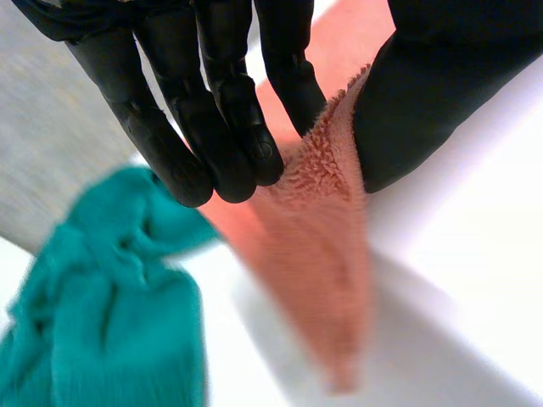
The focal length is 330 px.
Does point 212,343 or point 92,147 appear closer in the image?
point 212,343

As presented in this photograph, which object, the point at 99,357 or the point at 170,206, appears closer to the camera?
the point at 99,357

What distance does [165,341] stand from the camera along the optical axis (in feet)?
0.802

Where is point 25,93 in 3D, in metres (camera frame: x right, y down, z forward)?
(-0.402, -0.184, 0.538)

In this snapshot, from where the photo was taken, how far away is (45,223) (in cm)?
61.5

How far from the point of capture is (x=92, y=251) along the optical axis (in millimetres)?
328

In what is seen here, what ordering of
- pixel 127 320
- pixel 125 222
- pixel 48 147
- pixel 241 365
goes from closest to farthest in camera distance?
pixel 241 365
pixel 127 320
pixel 125 222
pixel 48 147

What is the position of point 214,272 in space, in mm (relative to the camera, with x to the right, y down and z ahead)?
(-47, 54, 271)

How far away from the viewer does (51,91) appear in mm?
553

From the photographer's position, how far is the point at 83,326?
27.5 centimetres

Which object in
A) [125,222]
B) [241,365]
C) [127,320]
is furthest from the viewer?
[125,222]

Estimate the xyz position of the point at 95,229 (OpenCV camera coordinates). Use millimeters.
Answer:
(-188, 24, 352)

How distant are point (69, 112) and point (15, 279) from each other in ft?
0.954

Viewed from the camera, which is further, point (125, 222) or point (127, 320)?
point (125, 222)

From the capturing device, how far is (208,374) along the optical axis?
0.735ft

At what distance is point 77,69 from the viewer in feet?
1.835

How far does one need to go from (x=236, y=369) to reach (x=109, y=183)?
0.284 m

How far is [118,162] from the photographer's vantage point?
2.095 ft

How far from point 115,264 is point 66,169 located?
1.284ft

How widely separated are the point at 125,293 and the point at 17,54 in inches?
18.69

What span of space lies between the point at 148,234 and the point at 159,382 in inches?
5.51

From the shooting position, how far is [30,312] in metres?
0.302

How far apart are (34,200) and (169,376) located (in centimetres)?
52.8
